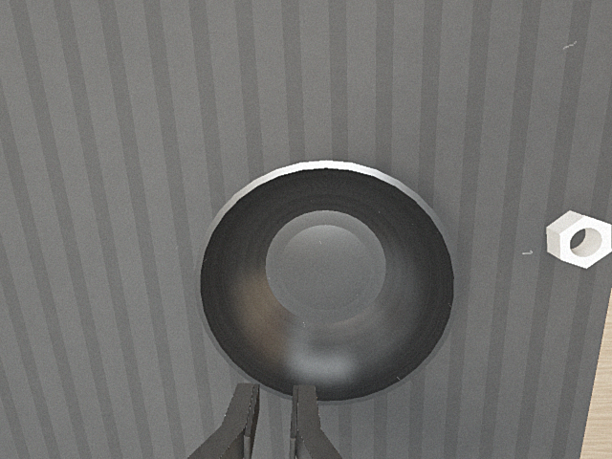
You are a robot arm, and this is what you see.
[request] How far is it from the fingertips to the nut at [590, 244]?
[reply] About 18.8 cm.
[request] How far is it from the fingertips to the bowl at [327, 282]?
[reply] About 8.2 cm.
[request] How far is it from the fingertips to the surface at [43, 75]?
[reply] About 20.9 cm.
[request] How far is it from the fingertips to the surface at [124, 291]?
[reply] About 13.4 cm.
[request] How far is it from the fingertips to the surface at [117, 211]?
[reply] About 14.5 cm.
